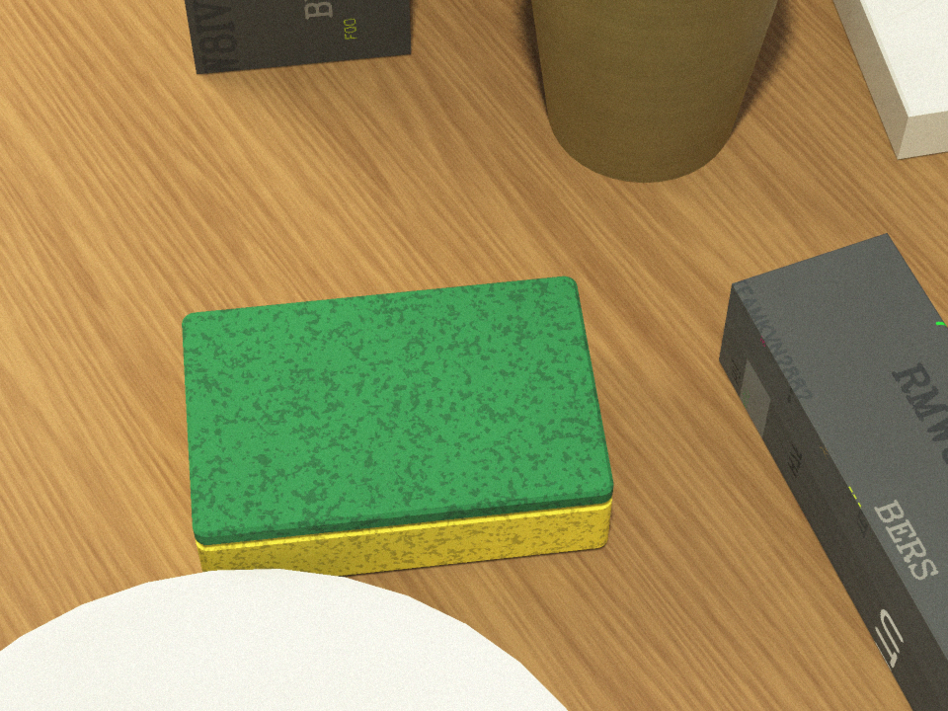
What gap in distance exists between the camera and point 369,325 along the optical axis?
553 millimetres

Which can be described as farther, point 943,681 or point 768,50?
point 768,50

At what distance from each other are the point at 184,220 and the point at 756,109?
176 millimetres

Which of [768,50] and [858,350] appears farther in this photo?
[768,50]

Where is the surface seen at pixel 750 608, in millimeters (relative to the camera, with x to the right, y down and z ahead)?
(71, 65, 539)

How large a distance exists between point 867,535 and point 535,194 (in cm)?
15.8

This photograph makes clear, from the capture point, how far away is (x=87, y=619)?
51.4 cm

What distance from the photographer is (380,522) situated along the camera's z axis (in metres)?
0.522

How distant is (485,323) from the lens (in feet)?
1.814

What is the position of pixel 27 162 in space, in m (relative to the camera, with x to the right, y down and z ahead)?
(-0.133, -0.058, 0.623)

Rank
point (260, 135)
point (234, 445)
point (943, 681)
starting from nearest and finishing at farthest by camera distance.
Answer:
1. point (943, 681)
2. point (234, 445)
3. point (260, 135)

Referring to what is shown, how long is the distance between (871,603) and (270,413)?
6.31 inches

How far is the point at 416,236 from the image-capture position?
607 mm

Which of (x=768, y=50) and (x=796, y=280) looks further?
(x=768, y=50)

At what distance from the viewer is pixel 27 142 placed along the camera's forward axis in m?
0.627

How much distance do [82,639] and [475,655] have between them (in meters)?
0.097

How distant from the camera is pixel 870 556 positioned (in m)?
0.517

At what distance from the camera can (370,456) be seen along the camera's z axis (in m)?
0.530

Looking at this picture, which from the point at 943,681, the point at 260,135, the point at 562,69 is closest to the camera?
the point at 943,681

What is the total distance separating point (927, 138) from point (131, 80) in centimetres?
24.1

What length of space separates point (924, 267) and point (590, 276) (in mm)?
96

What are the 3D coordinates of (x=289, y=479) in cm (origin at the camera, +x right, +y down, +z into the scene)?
(-4.6, 3.1, 52.6)

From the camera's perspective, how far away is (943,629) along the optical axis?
49.4cm
